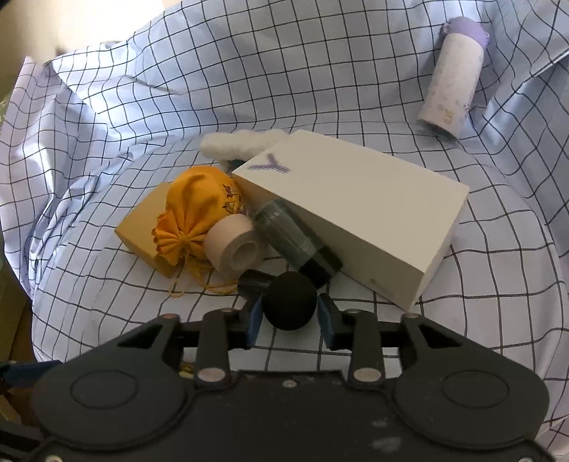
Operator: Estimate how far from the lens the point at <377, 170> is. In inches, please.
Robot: about 7.5 inches
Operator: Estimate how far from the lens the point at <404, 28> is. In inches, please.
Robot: about 10.7 inches
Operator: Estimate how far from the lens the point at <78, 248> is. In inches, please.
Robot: about 11.1 inches
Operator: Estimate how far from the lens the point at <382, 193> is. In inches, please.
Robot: about 6.8 inches
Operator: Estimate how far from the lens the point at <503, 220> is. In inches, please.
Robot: about 7.4 inches
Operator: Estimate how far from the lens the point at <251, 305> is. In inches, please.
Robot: about 4.4 inches
